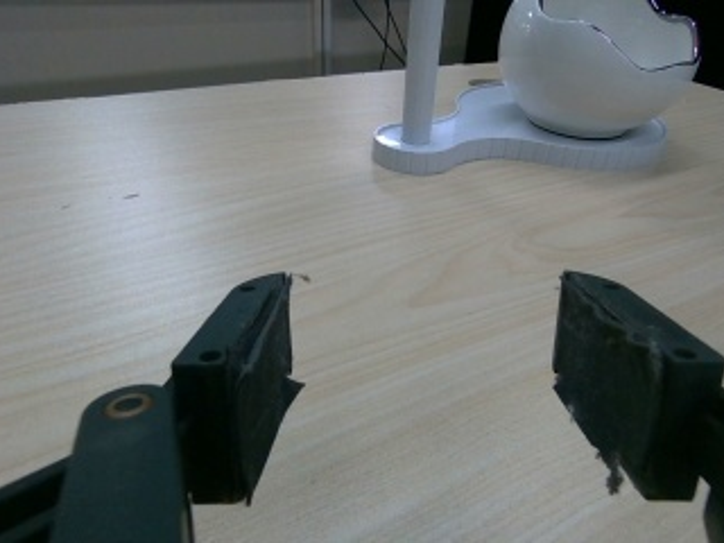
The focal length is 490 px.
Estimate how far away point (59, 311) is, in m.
0.20
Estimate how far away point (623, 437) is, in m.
0.08
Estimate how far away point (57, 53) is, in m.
1.30
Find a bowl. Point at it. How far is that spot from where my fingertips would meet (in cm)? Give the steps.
Where the fingertips would meet: pixel (428, 304), depth ≈ 11.4 cm
Bowl: pixel (598, 55), depth ≈ 30.0 cm
Ahead = object depth - fingertip depth = 30.0 - 11.4 = 18.6 cm
Right of the fingertips ≈ 12.0 cm
Down from the fingertips ≈ -14.1 cm
Straight-line distance = √(ahead² + right² + down²) = √(18.6² + 12.0² + (-14.1)²) = 26.2 cm
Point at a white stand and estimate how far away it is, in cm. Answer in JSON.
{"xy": [487, 130], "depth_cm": 35.8}
